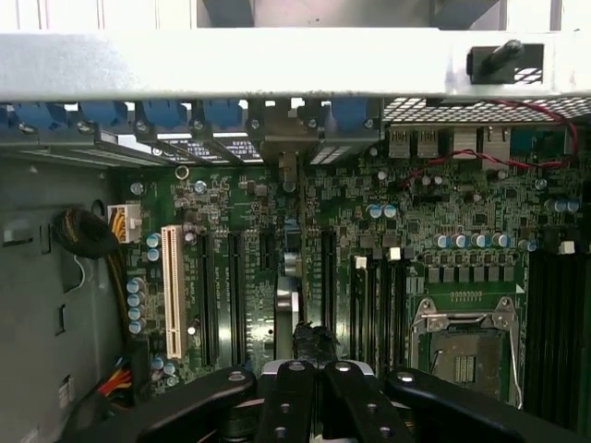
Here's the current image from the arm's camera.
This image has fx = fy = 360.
Relative to the camera, pixel (17, 319) sits at a depth of 15.6cm.
The direct distance between pixel (550, 169) and pixel (513, 289) works out to 8.6cm.
The range from the camera to pixel (362, 372) is 10.6cm.
From pixel (286, 153) to pixel (17, 319) it is 13.9cm.
